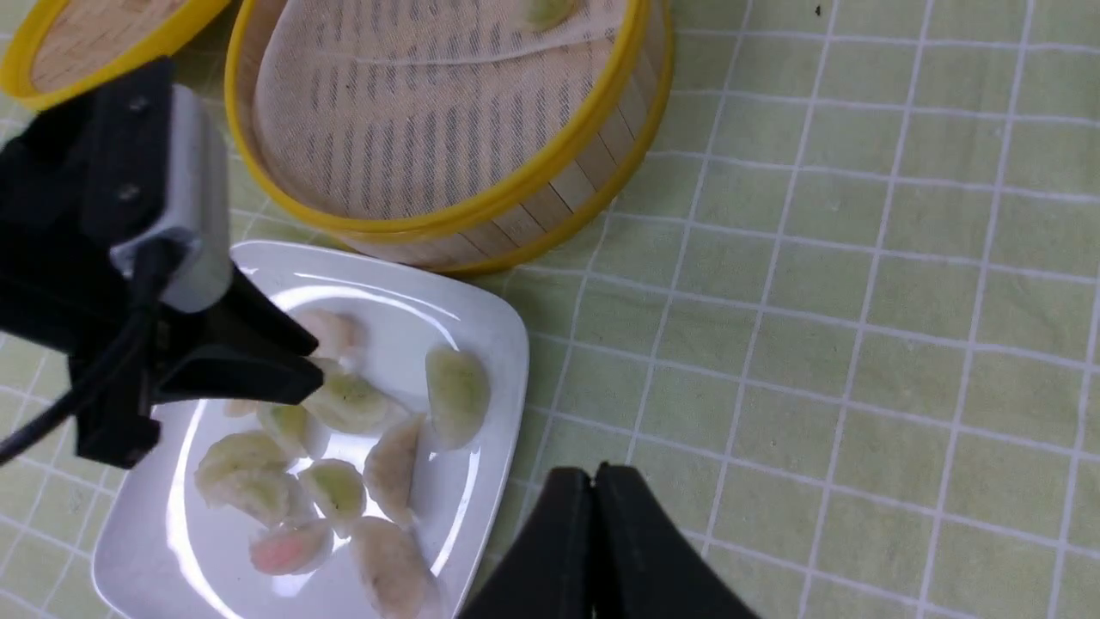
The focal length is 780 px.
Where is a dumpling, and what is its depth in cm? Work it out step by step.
Pixel: (452, 366)
Opposite edges: (454, 350), (464, 444)
Apparent size = √((464 - 454)² + (444 - 350)²) = 95 px
Physical size ≈ 5.2 cm
Depth = focal length × physical size / apparent size = 780 × 5.2 / 95 = 42.7 cm
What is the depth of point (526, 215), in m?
0.409
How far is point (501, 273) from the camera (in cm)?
45.4
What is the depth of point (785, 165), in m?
0.419
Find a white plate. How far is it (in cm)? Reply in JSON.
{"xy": [174, 570], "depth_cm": 45.9}
